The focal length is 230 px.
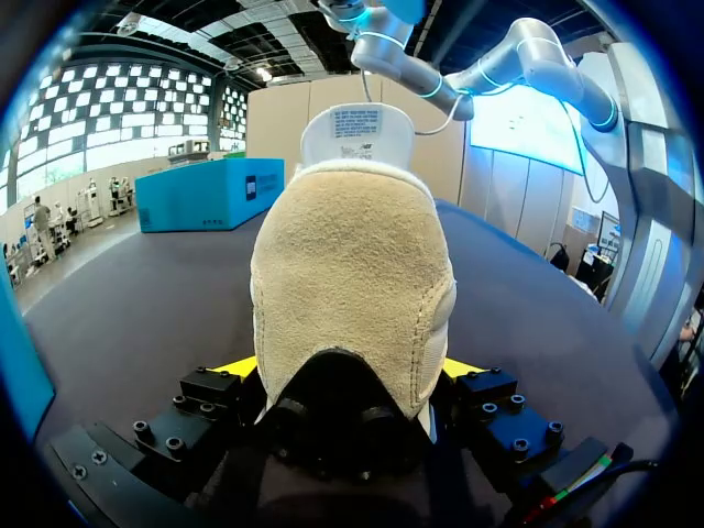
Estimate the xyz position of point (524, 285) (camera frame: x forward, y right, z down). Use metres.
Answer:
(0.254, 0.239, 0.022)

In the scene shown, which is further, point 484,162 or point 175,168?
point 484,162

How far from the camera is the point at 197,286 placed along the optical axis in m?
0.22

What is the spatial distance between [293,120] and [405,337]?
272.3 cm

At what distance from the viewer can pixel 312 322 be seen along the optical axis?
0.218ft

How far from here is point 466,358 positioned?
148 mm

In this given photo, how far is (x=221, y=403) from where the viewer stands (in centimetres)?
6.1

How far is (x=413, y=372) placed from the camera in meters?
0.07

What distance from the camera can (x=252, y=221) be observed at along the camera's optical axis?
470 millimetres

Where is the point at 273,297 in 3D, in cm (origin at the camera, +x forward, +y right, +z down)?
(6.8, -2.3, 0.9)

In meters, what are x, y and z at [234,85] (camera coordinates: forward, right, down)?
(4.107, -3.042, -4.858)

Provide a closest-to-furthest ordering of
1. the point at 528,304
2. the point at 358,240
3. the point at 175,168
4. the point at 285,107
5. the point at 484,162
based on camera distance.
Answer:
the point at 358,240 → the point at 528,304 → the point at 175,168 → the point at 484,162 → the point at 285,107

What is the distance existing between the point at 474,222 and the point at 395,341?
634 mm

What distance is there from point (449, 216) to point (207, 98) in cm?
632.7

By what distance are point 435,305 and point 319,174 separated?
5.1 centimetres

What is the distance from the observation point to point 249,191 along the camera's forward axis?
459mm

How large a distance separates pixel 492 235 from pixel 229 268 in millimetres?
533

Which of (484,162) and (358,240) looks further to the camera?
(484,162)

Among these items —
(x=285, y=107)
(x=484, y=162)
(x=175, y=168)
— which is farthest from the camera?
(x=285, y=107)

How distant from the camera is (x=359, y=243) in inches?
2.49

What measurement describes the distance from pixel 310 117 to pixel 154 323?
8.376 ft

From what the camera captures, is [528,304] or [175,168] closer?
[528,304]

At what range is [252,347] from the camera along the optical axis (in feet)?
0.50
